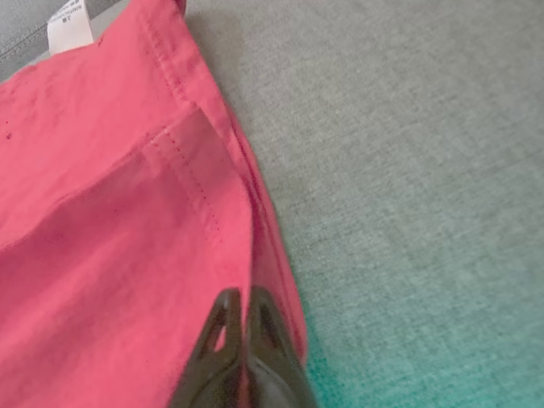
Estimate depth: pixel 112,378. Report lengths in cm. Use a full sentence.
Pixel 112,378 sits 10.1 centimetres from the camera.

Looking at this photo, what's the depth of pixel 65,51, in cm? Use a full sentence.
From the lens, pixel 65,51 is about 21.7 centimetres away.

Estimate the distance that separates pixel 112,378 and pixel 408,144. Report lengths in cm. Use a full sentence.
The distance separating pixel 112,378 and pixel 408,144 is roughly 11.0 centimetres.

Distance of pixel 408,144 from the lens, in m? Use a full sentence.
Measured from the camera, pixel 408,144 is 0.128 metres away.

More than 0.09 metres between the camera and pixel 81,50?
Yes.

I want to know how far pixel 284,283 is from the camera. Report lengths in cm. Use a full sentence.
Pixel 284,283 is at a depth of 11.0 centimetres.

